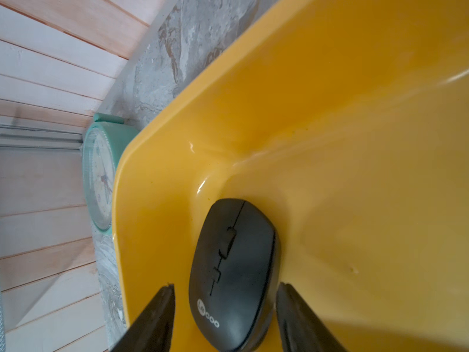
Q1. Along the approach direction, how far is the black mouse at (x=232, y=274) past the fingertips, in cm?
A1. 1.4

